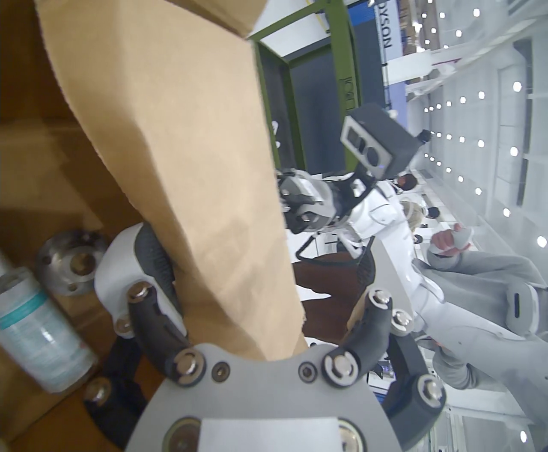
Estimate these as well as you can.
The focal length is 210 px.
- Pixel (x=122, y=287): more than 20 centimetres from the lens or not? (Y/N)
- N
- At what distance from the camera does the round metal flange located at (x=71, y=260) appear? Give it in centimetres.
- Approx. 14.2 centimetres
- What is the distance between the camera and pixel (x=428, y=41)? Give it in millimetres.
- Approx. 3882 millimetres
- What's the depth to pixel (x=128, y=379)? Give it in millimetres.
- Approx. 69 millimetres
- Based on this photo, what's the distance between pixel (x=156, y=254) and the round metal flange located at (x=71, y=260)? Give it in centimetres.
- Approx. 9.9 centimetres
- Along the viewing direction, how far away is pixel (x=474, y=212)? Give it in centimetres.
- Approx. 423.3 centimetres
